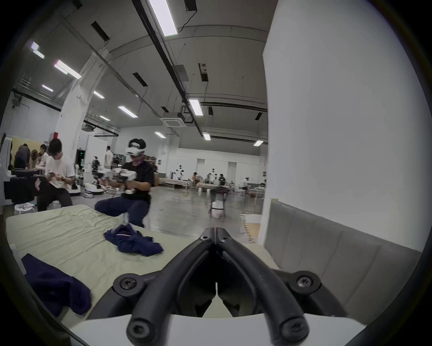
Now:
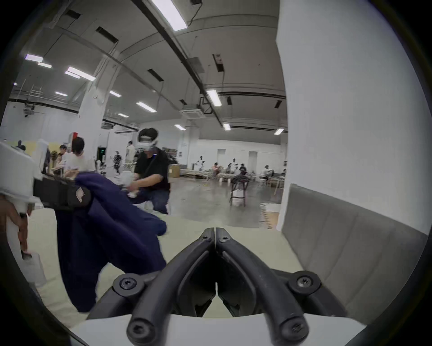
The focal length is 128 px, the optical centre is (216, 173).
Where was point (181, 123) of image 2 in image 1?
[161, 130]
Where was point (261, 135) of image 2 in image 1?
[241, 146]
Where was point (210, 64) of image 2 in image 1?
[195, 73]
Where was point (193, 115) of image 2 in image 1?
[174, 123]
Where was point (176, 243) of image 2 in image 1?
[156, 262]
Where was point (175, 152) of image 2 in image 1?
[154, 160]
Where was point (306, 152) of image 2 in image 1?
[287, 167]
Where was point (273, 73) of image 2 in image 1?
[256, 85]
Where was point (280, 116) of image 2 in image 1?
[260, 128]
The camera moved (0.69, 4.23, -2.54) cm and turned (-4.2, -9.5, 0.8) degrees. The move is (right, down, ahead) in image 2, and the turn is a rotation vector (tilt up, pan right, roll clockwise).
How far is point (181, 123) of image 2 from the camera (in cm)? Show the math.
Same point in image 1: (161, 130)
Lens distortion: too large to triangulate
Depth by eye ≈ 969.3 cm
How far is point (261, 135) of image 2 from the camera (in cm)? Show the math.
Same point in image 1: (241, 146)
Lens distortion: small
Without the rotation = (241, 146) rotated by (4.2, 9.5, -0.8) degrees = (264, 134)
Parallax in x = 264 − 261 = 3 px, too small to triangulate
Depth by eye ≈ 882.0 cm
